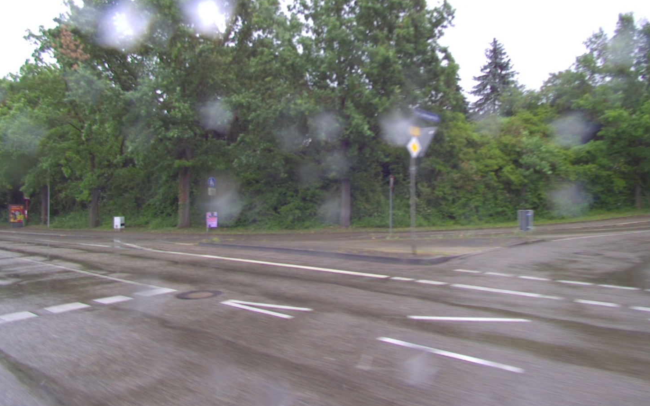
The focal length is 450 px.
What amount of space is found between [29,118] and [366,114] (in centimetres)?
2263

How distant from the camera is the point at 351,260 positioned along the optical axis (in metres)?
12.0

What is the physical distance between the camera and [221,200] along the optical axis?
33093 mm

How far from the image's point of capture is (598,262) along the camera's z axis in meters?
11.2

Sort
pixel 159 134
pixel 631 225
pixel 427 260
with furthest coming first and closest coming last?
pixel 631 225
pixel 159 134
pixel 427 260

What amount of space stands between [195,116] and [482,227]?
17.3 metres

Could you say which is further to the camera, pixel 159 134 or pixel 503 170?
pixel 503 170

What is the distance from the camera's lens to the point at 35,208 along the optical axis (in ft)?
164

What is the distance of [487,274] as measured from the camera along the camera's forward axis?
9.56m

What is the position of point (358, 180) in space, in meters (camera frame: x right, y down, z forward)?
(1.97, -1.32, 26.36)

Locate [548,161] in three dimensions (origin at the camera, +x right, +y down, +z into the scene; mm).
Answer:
(13312, -2429, 26574)

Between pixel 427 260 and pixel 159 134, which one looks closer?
pixel 427 260

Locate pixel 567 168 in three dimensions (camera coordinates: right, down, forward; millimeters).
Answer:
(15284, -2126, 28097)

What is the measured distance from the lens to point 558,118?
3301 centimetres

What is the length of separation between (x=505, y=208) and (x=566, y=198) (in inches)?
198

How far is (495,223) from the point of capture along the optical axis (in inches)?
1064

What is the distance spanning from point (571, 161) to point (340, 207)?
15.2 meters

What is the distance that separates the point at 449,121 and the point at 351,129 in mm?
9185

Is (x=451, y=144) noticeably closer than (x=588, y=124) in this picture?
Yes

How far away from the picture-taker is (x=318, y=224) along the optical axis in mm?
26638

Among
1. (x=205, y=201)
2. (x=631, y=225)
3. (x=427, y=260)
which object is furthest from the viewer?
(x=205, y=201)

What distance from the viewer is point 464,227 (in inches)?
1034

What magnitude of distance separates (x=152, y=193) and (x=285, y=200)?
12.3m
